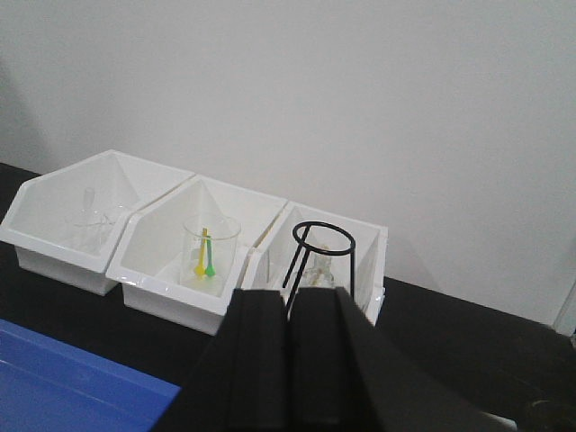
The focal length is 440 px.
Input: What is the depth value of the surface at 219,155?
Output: 0.76 m
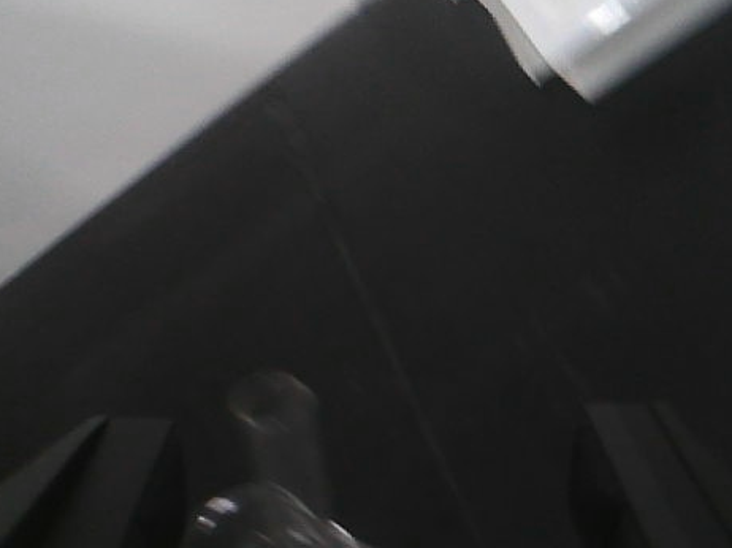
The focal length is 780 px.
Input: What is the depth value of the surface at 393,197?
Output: 0.49 m
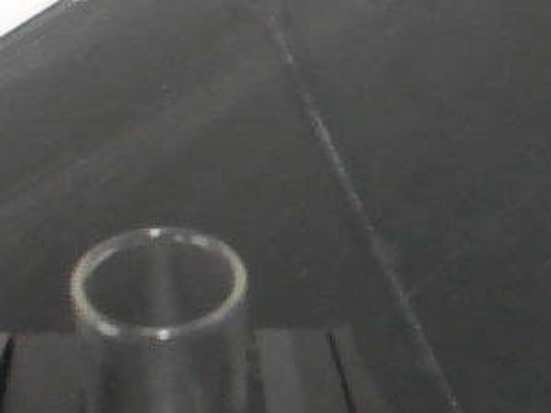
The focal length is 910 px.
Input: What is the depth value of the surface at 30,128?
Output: 0.50 m
